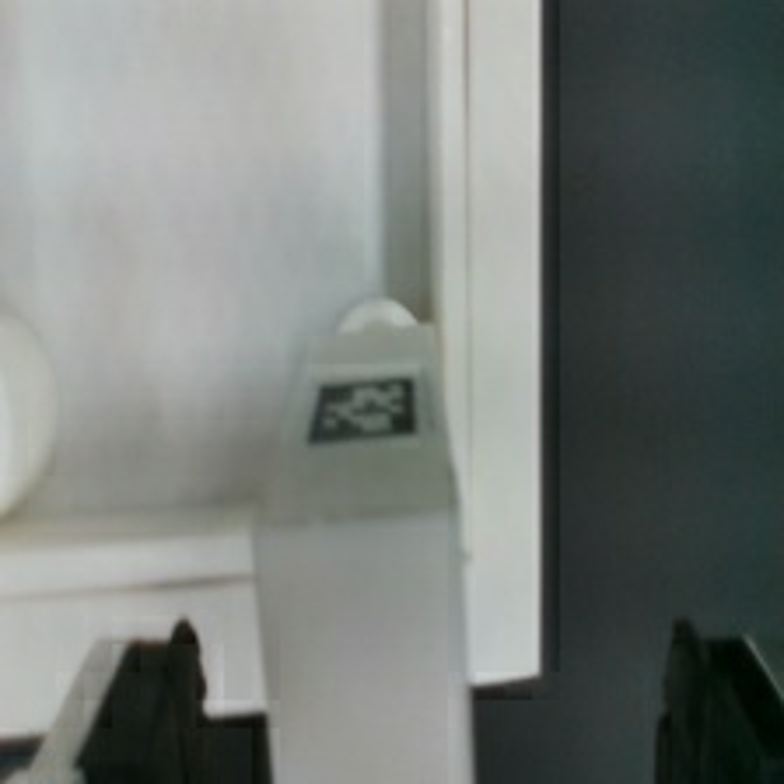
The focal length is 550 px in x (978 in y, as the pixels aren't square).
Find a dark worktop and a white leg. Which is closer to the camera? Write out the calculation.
Dark worktop: pixel (666, 281), depth ≈ 19.3 cm
White leg: pixel (365, 526), depth ≈ 8.2 cm
Comparison: 8.2 < 19.3
Closer: white leg
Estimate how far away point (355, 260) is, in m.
0.179
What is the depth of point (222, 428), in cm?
17.6
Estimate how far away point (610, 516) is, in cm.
19.5
